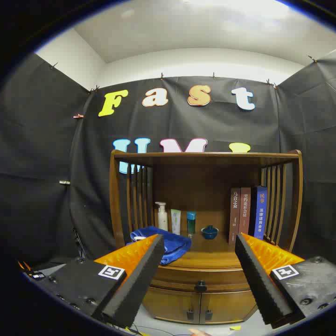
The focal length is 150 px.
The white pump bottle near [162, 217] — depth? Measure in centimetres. 73.2 centimetres
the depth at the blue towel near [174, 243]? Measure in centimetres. 50.5 centimetres
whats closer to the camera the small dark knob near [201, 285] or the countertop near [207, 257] the small dark knob
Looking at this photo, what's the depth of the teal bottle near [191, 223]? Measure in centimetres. 70.1 centimetres
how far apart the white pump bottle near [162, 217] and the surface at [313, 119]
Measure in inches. 60.6 inches
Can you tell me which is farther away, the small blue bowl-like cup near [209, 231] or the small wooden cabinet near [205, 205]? the small wooden cabinet
